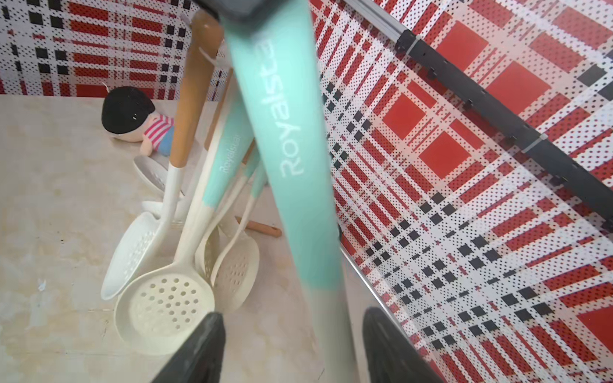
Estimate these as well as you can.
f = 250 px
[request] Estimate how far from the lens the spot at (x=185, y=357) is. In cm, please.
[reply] Looks like 6.8 centimeters.
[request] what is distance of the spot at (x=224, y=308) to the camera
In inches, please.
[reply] Roughly 13.6 inches from the viewpoint.
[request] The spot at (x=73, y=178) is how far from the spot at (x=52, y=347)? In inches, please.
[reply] About 11.0 inches.
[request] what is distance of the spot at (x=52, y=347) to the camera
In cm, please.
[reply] I'd estimate 30.7 centimeters.
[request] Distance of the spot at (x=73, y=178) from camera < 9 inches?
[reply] Nope.
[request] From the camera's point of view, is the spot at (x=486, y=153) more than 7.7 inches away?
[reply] Yep.
